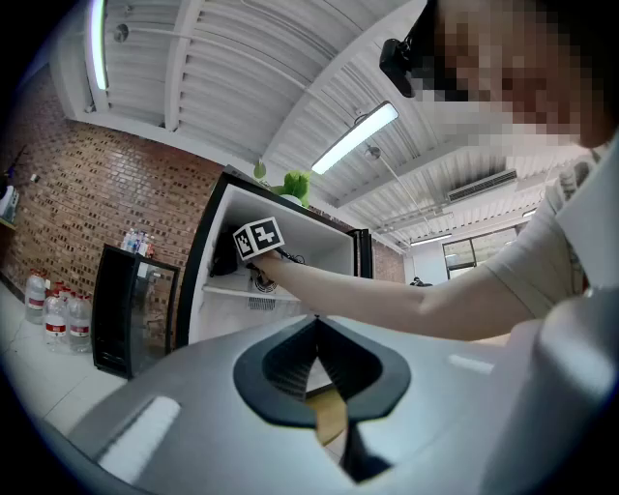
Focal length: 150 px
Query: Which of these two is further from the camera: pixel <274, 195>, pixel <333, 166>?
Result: pixel <333, 166>
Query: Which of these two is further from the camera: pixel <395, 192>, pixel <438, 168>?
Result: pixel <395, 192>
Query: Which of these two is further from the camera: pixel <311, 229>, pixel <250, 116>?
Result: pixel <250, 116>
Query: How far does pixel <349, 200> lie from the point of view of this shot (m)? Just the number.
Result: 2.71
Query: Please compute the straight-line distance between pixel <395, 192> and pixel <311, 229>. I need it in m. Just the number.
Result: 2.77
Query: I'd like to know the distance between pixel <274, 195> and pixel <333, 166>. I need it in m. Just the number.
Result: 2.21
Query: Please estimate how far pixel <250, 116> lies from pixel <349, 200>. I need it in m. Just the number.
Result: 2.11
